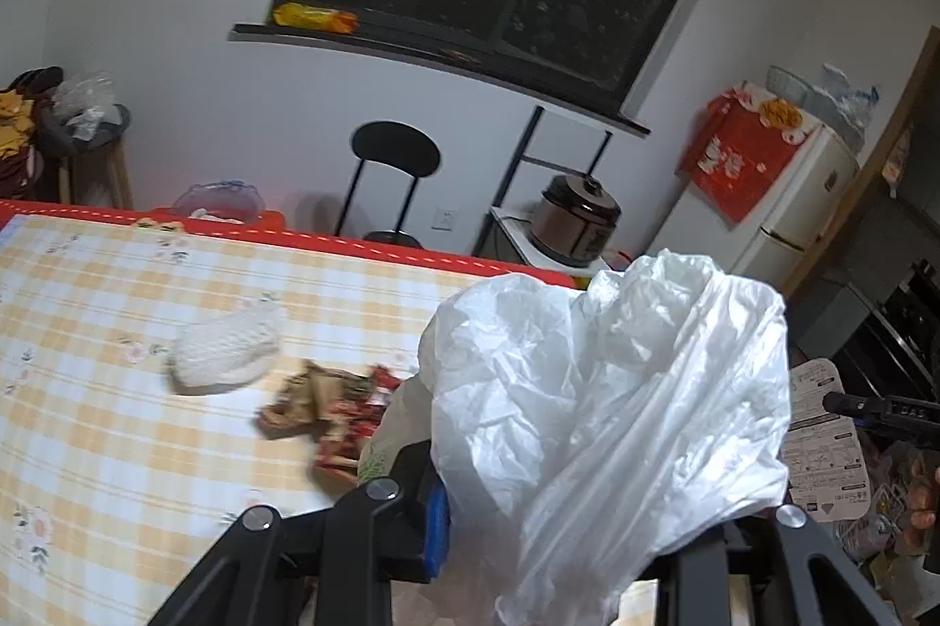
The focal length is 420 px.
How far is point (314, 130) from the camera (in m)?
1.083
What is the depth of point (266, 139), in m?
1.020
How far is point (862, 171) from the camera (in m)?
1.364
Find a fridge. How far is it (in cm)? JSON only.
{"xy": [765, 245], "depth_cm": 142.0}
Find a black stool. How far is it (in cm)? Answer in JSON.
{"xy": [396, 144], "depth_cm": 94.5}
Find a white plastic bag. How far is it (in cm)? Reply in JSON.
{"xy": [607, 423], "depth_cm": 7.6}
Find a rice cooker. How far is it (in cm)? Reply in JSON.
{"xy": [573, 221], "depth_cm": 131.3}
